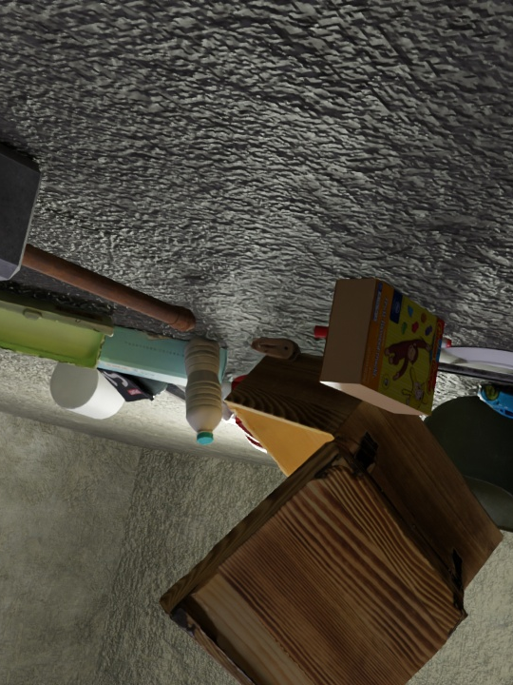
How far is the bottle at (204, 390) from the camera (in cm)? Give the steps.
Edges: (199, 337), (206, 444)
Real size ≈ 13.0 cm
Size in the image = √((206 − 199)² + (444 − 337)²) = 107 px
Focal length ≈ 870 px
Distance from the camera = focal length × real size / size in the image = 870 × 13.0 / 107 = 105.7 cm
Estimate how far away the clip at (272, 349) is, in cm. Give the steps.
Edges: (251, 345), (300, 350)
Real size ≈ 5.7 cm
Size in the image = √((300 − 251)² + (350 − 345)²) = 49 px
Distance from the camera = focal length × real size / size in the image = 870 × 5.7 / 49 = 101.2 cm
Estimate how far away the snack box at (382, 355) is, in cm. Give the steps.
Edges: (390, 284), (370, 404)
Real size ≈ 10.5 cm
Size in the image = √((390 − 370)² + (404 − 284)²) = 122 px
Distance from the camera = focal length × real size / size in the image = 870 × 10.5 / 122 = 74.9 cm
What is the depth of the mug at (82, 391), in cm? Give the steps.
Edges: (49, 378), (124, 403)
Real size ≈ 13.0 cm
Size in the image = √((124 − 49)² + (403 − 378)²) = 79 px
Distance from the camera = focal length × real size / size in the image = 870 × 13.0 / 79 = 143.2 cm
